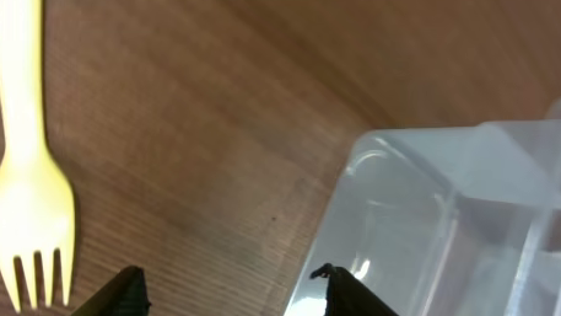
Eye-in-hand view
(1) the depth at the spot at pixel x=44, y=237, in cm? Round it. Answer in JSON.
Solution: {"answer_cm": 13}
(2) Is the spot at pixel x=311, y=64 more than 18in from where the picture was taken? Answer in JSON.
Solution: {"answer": false}
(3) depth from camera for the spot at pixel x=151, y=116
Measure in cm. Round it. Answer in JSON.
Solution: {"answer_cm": 15}
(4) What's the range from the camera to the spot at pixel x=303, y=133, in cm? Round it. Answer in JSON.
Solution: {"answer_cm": 20}
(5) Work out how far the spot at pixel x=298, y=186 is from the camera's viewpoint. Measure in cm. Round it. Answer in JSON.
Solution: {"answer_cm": 20}
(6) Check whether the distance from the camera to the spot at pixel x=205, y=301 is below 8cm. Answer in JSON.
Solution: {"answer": false}
